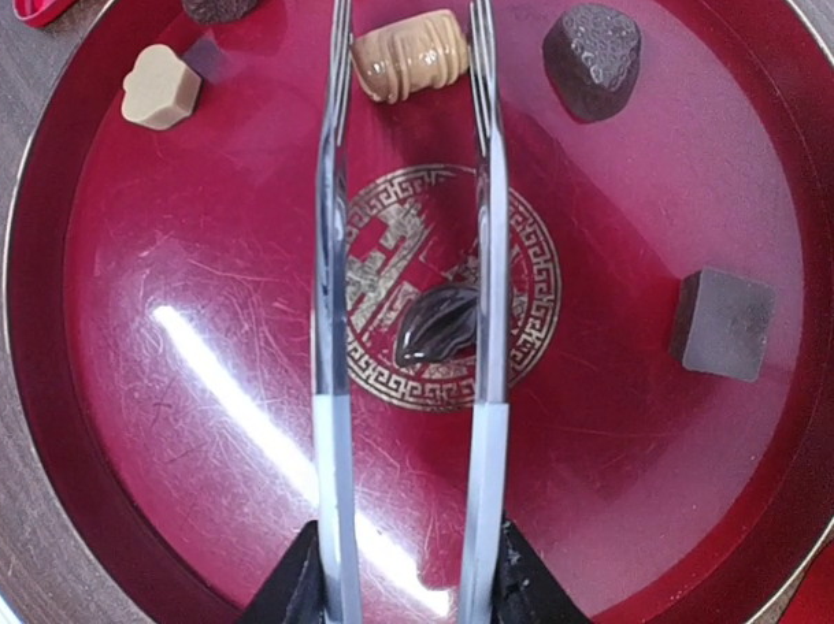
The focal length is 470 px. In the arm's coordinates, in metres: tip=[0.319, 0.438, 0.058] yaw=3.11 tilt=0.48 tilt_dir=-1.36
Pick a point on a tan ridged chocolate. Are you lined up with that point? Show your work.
Tan ridged chocolate: at (410, 55)
Spot straight below the gripper: (426, 482)
Offset right in the image: about 0.000 m
Offset up in the image: about 0.119 m
Image right, in the arm's axes = (cos(yaw), sin(yaw)) = (cos(3.11), sin(3.11)) = (-1.000, 0.032)
Image up, in the arm's axes = (-sin(yaw), cos(yaw)) = (-0.032, -1.000)
Move = offset right * image right + offset up * image up = 0.000 * (-1.000, 0.032) + 0.119 * (-0.032, -1.000) = (-0.004, -0.119) m
New position = tip + move = (0.319, 0.438) + (-0.004, -0.119) = (0.315, 0.319) m
Length of the move = sqrt((-0.004)^2 + (-0.119)^2) = 0.119 m
Lined up (within 0.02 m)? 0.119 >= 0.02, so no
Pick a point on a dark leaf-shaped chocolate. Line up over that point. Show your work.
Dark leaf-shaped chocolate: at (438, 326)
Spot straight below the gripper: (426, 482)
Offset right in the image: about 0.006 m
Offset up in the image: about 0.046 m
Image right, in the arm's axes = (cos(yaw), sin(yaw)) = (cos(3.11), sin(3.11)) = (-1.000, 0.032)
Image up, in the arm's axes = (-sin(yaw), cos(yaw)) = (-0.032, -1.000)
Move = offset right * image right + offset up * image up = 0.006 * (-1.000, 0.032) + 0.046 * (-0.032, -1.000) = (-0.007, -0.046) m
New position = tip + move = (0.319, 0.438) + (-0.007, -0.046) = (0.312, 0.392) m
Length of the move = sqrt((-0.007)^2 + (-0.046)^2) = 0.047 m
Already lined up (within 0.02 m)? 0.047 >= 0.02, so no
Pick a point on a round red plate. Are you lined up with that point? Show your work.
Round red plate: at (122, 419)
Spot straight below the gripper: (426, 482)
Offset right in the image: about -0.108 m
Offset up in the image: about 0.013 m
Image right, in the arm's axes = (cos(yaw), sin(yaw)) = (cos(3.11), sin(3.11)) = (-1.000, 0.032)
Image up, in the arm's axes = (-sin(yaw), cos(yaw)) = (-0.032, -1.000)
Move = offset right * image right + offset up * image up = -0.108 * (-1.000, 0.032) + 0.013 * (-0.032, -1.000) = (0.108, -0.016) m
New position = tip + move = (0.319, 0.438) + (0.108, -0.016) = (0.427, 0.422) m
Length of the move = sqrt(0.108^2 + (-0.016)^2) = 0.109 m
Lined up (within 0.02 m)? 0.109 >= 0.02, so no
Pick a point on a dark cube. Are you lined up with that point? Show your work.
Dark cube: at (723, 323)
Spot straight below the gripper: (426, 482)
Offset right in the image: about 0.082 m
Offset up in the image: about 0.045 m
Image right, in the arm's axes = (cos(yaw), sin(yaw)) = (cos(3.11), sin(3.11)) = (-1.000, 0.032)
Image up, in the arm's axes = (-sin(yaw), cos(yaw)) = (-0.032, -1.000)
Move = offset right * image right + offset up * image up = 0.082 * (-1.000, 0.032) + 0.045 * (-0.032, -1.000) = (-0.083, -0.042) m
New position = tip + move = (0.319, 0.438) + (-0.083, -0.042) = (0.236, 0.396) m
Length of the move = sqrt((-0.083)^2 + (-0.042)^2) = 0.093 m
Lined up (within 0.02 m)? 0.093 >= 0.02, so no
